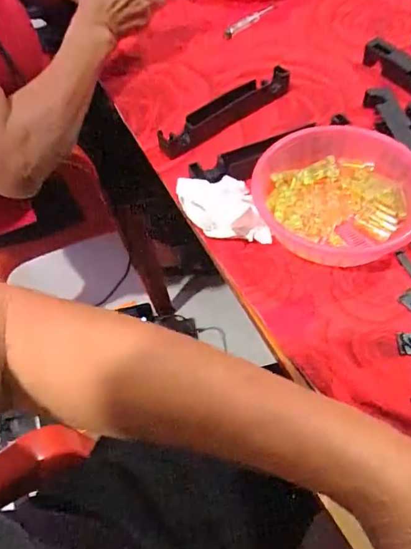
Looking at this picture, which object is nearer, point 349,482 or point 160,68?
point 349,482

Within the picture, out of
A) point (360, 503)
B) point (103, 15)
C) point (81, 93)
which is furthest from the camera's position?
point (103, 15)

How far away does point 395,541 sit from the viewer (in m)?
0.175

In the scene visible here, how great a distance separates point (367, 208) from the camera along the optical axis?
456 mm

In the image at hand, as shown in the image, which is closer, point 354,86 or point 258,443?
point 258,443

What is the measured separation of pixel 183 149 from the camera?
21.03 inches

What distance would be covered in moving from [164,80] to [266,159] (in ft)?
0.771

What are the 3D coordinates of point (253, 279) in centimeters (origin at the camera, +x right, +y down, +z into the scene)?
(4.7, 0.5, 42.1)

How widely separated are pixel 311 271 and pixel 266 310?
58 mm

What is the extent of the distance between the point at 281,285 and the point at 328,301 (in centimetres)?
4.6

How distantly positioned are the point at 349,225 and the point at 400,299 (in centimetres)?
9.7

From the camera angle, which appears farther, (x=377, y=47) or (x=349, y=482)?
(x=377, y=47)

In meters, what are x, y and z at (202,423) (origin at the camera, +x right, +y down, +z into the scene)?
(-0.001, 0.071, 0.208)

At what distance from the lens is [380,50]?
0.567 meters

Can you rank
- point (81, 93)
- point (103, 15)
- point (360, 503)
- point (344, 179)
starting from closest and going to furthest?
point (360, 503) < point (344, 179) < point (81, 93) < point (103, 15)

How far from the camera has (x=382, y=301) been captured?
1.307 ft

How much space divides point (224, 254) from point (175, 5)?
1.543ft

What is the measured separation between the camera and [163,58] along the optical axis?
66.3cm

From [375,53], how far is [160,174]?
327 mm

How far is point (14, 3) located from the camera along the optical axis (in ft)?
1.783

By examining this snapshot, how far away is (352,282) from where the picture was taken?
0.411 m

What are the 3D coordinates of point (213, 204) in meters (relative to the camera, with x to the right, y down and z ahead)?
(0.009, -0.067, 0.425)

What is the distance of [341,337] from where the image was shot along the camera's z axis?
0.388m
